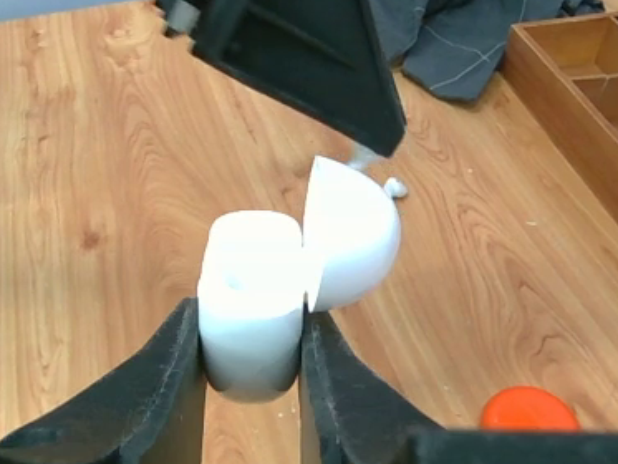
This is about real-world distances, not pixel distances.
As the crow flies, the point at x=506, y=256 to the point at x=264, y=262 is 0.332 meters.
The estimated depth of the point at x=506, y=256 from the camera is 0.429 meters.
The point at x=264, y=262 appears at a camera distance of 0.128 meters.
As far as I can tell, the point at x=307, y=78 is 0.234 meters from the camera.
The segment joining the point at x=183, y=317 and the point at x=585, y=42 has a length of 0.537 meters.
